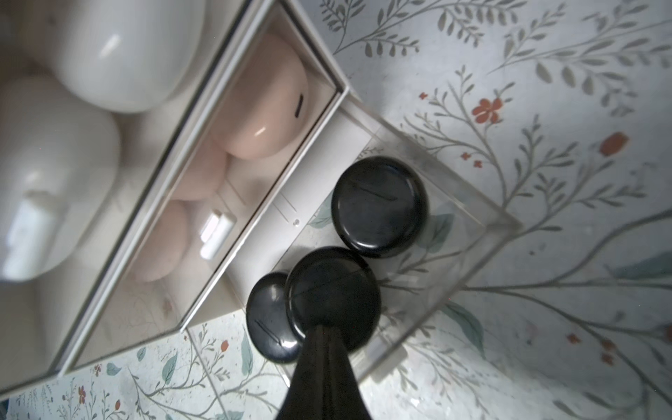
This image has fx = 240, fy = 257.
In the depth comparison of the point at (72,259) and the point at (476,364), the closer one is the point at (72,259).
Of the point at (398,114) and the point at (494,252), the more remote from the camera is the point at (398,114).
The point at (504,338) appears at a camera distance of 4.2 in.
The nearer to the camera, of the point at (463,78) and the point at (121,264), is the point at (121,264).
